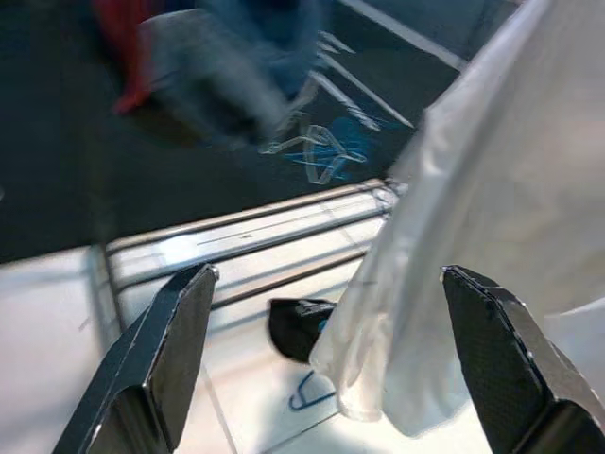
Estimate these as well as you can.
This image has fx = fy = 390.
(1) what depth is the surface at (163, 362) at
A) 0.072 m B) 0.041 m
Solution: A
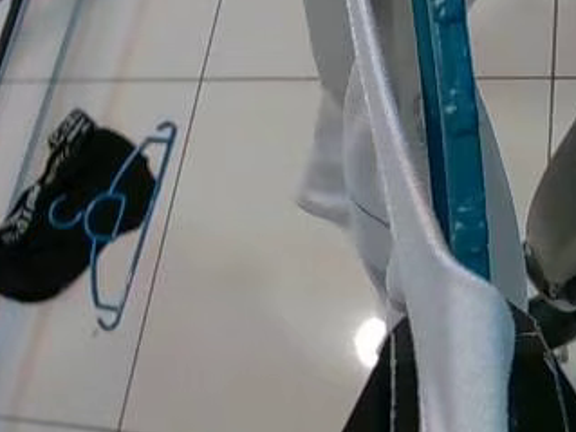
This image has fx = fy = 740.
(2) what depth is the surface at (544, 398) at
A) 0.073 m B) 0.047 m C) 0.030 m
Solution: A
